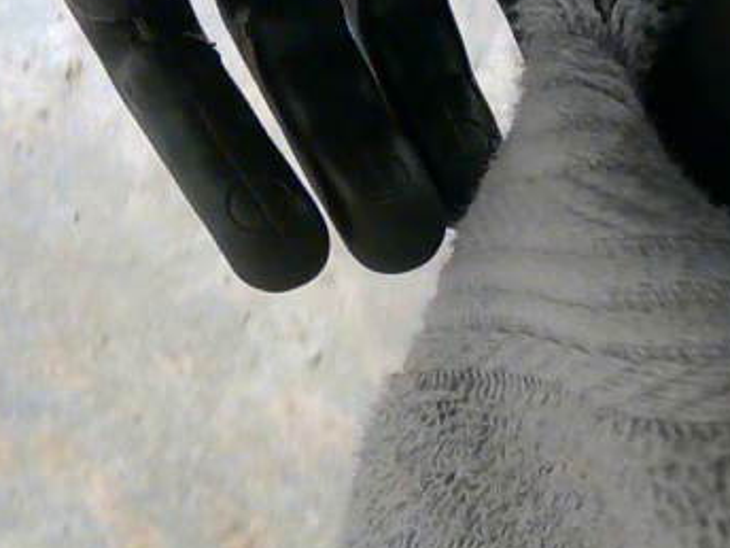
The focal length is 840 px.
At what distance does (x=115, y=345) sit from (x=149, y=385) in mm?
38

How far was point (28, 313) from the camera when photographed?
63.0cm

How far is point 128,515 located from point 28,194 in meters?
0.243

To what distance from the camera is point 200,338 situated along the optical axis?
631 millimetres

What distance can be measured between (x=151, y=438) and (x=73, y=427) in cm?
5.3

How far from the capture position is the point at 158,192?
653 millimetres

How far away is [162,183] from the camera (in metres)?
0.655

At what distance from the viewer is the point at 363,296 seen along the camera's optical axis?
2.118ft

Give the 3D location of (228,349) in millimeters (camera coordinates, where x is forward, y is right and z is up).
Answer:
(631, -98, -55)

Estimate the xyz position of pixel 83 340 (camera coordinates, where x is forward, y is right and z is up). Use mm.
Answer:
(628, -197, -48)

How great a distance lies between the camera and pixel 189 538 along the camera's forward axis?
0.602 metres

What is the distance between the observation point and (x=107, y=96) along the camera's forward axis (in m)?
0.668

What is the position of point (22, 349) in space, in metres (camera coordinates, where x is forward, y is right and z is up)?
(0.625, -0.238, -0.053)

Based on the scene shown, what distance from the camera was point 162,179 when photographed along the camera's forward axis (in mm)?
655

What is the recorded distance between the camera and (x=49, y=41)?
0.674 metres
